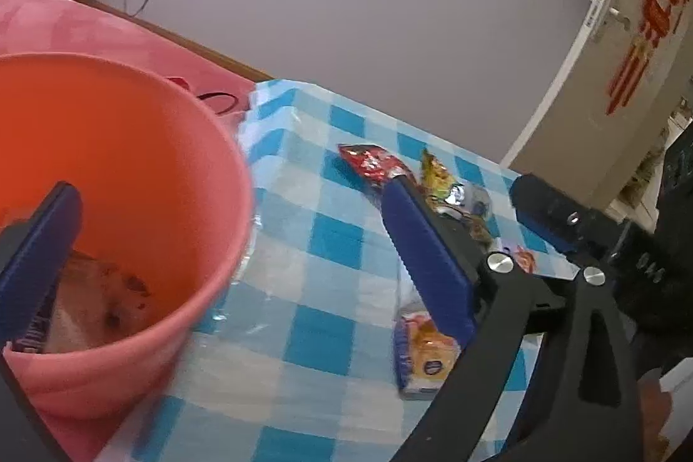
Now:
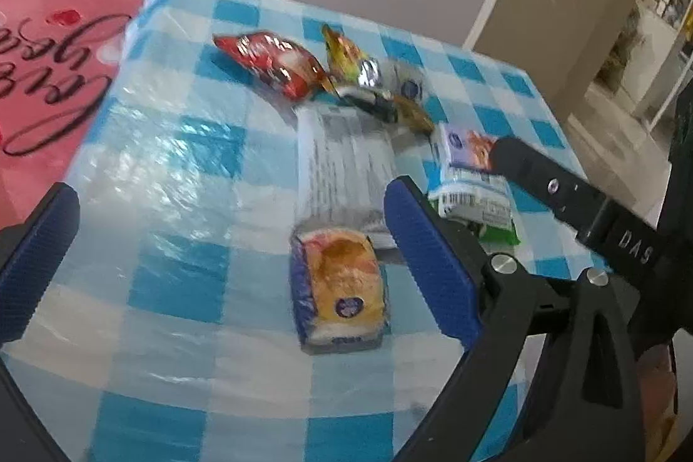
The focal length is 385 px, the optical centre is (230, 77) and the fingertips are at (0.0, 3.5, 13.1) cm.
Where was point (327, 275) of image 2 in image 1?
[420, 344]
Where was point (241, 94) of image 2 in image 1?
[358, 199]
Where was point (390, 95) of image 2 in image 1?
[469, 214]
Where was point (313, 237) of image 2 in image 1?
[413, 317]
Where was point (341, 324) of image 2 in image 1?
[426, 379]
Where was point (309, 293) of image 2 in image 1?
[408, 356]
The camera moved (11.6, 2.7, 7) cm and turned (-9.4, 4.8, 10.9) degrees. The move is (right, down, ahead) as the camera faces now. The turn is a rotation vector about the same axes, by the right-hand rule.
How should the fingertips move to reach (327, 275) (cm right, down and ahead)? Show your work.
In image 1: (420, 344)
Lens distortion: too large to triangulate
Depth by eye: about 21.7 cm
Right of the camera: about 6.2 cm
Down from the camera: about 12.7 cm
Offset = (right, down, depth) - fingertips = (6.2, 12.7, 21.7) - (0.0, 3.5, 13.1) = (6.2, 9.2, 8.6) cm
Would the fingertips close on that exact spot? no
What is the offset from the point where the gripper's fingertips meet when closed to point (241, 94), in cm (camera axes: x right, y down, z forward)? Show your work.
In image 1: (358, 199)
Lens distortion: too large to triangulate
Depth by eye: about 36.1 cm
Right of the camera = (x - centre x) * depth / focal length = (241 - 230) * 36.1 / 385 = 1.0 cm
Down from the camera = (y - centre y) * depth / focal length = (94 - 77) * 36.1 / 385 = 1.6 cm
Offset = (right, down, depth) - fingertips = (1.0, 1.6, 36.1) - (0.0, 3.5, 13.1) = (1.0, -1.9, 23.0) cm
Would the fingertips close on that exact spot? no
